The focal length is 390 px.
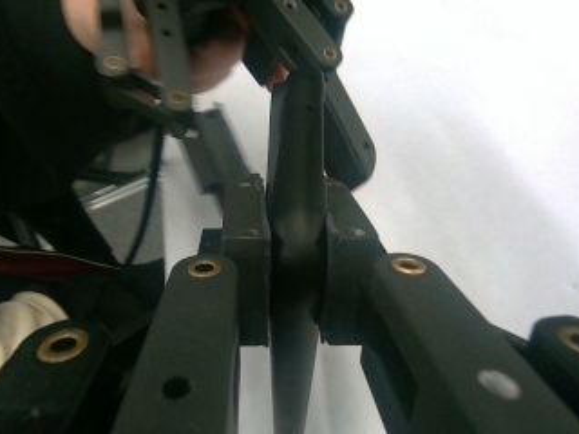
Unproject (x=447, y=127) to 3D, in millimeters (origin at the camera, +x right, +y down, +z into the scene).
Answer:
(118, -67, 307)

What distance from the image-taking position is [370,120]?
334 mm

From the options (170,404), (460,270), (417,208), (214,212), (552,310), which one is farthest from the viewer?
(214,212)

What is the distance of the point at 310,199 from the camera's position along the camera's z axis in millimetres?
88

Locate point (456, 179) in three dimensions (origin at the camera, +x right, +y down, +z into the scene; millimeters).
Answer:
(114, -25, 280)

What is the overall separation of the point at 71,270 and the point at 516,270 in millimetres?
370

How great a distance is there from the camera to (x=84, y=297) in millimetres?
340

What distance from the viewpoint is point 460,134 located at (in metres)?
0.300

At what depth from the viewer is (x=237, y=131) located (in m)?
0.374

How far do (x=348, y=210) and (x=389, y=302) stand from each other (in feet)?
0.091

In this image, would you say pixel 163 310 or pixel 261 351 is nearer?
pixel 163 310

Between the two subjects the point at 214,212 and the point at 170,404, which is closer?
the point at 170,404

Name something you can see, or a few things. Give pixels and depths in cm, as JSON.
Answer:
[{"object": "case", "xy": [297, 136], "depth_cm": 9.9}]

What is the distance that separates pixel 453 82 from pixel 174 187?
0.254m

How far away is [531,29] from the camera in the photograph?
1.108ft

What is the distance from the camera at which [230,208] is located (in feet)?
0.301

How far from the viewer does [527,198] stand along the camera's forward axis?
0.259 metres

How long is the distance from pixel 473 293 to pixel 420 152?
11.3cm
